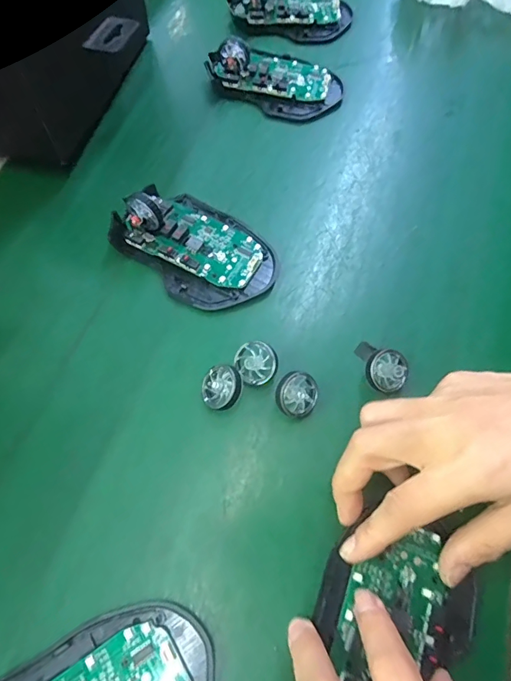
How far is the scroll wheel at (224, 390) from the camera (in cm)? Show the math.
Opposite edges: (221, 364), (221, 411)
Real span ~ 2.7 cm
Span in the image = 411 - 364 = 47 px
Focal length ~ 430 px
Distance = focal length * real span / span in the image = 430 * 2.7 / 47 = 24.7 cm
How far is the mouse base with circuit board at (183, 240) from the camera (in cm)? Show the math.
Opposite edges: (126, 196), (257, 298)
Real span ~ 11.3 cm
Span in the image = sqrt((257 - 126)**2 + (298 - 196)**2) = 166 px
Distance = focal length * real span / span in the image = 430 * 11.3 / 166 = 29.3 cm
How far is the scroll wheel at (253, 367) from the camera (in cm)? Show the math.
Opposite edges: (255, 340), (256, 388)
Real span ~ 2.9 cm
Span in the image = sqrt((256 - 255)**2 + (388 - 340)**2) = 48 px
Distance = focal length * real span / span in the image = 430 * 2.9 / 48 = 26.0 cm
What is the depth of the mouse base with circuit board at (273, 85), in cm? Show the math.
Opposite edges: (206, 60), (339, 105)
Real span ~ 12.1 cm
Span in the image = sqrt((339 - 206)**2 + (105 - 60)**2) = 140 px
Distance = focal length * real span / span in the image = 430 * 12.1 / 140 = 37.2 cm
